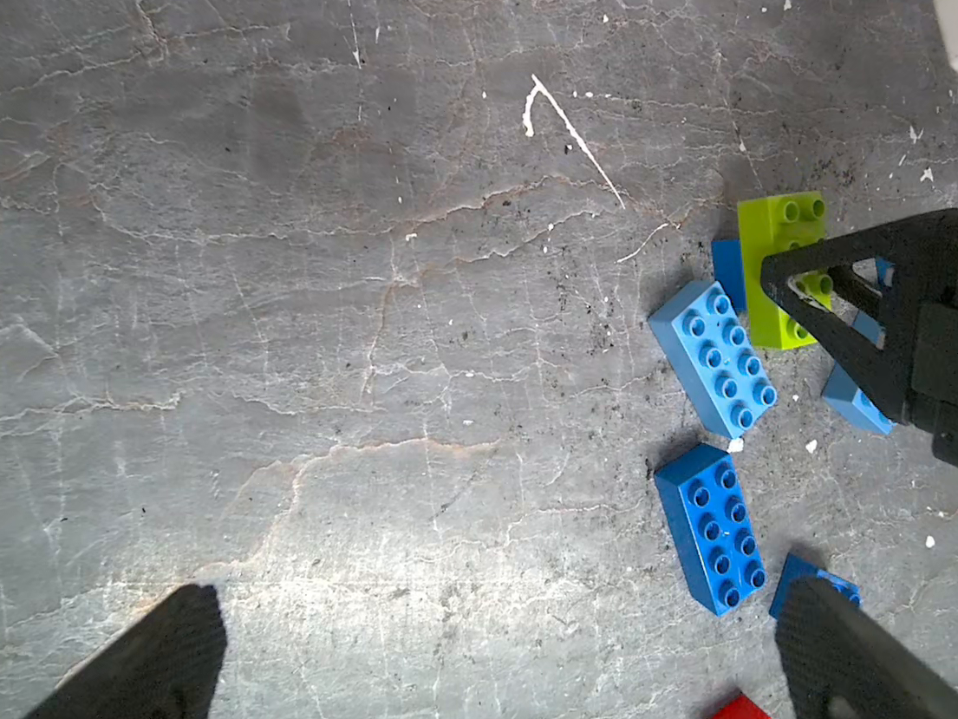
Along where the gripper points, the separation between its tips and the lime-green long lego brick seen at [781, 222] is 18 centimeters.
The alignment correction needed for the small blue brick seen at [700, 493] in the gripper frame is 9 centimeters to the right and 11 centimeters down.
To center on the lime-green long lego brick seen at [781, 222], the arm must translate right.
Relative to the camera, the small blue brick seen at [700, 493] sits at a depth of 26 centimeters.
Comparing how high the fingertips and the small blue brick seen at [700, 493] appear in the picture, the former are lower.
